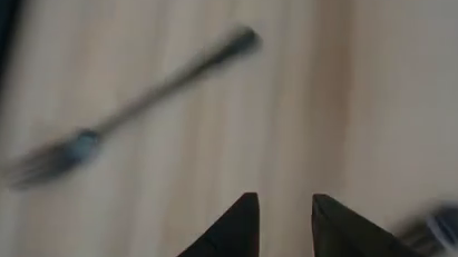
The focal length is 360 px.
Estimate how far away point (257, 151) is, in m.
0.246
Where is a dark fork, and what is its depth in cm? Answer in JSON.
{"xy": [47, 164], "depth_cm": 26.4}
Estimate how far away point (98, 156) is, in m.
0.264
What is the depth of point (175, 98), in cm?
26.4
